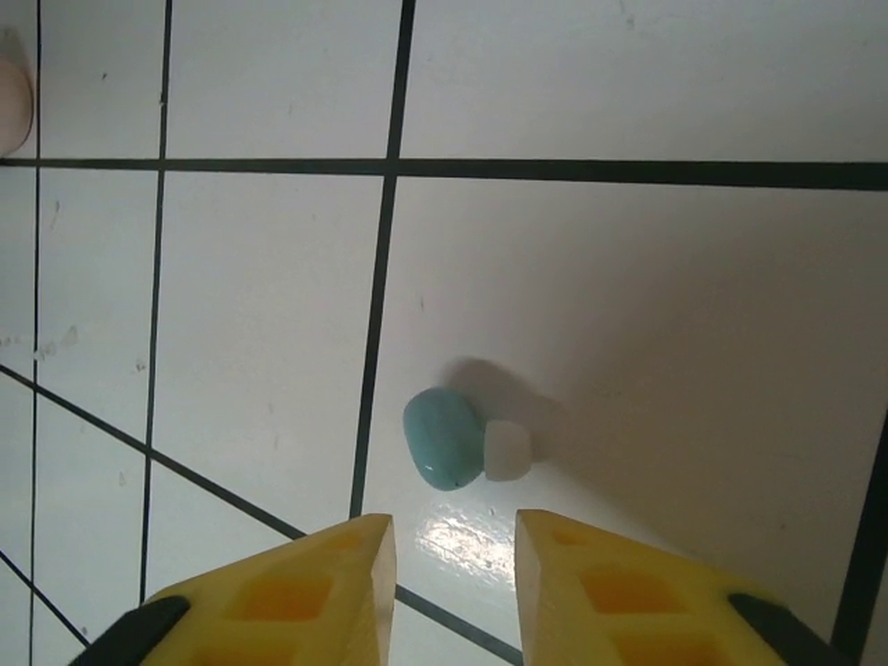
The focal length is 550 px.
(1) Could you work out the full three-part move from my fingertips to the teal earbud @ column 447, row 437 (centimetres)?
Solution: Roughly 0 cm left, 1 cm up and 2 cm forward.
